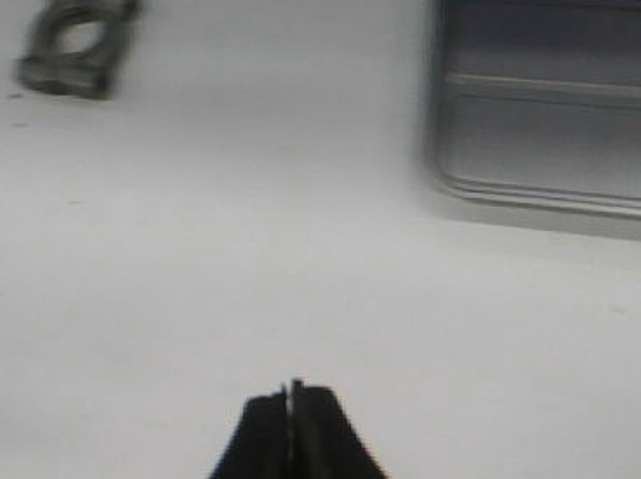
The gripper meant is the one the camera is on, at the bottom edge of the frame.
Q1. The grey metal tray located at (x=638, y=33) - right of the hand or not?
a) No
b) Yes
A1. b

Q2. Where along the depth axis is the grey metal tray, counting from the camera?
a) 0.16 m
b) 0.33 m
A2. b

Q3. How big a vertical shift, in the tool frame, aims the gripper at the grey metal tray?
a) up by 0.02 m
b) down by 0.02 m
A3. a

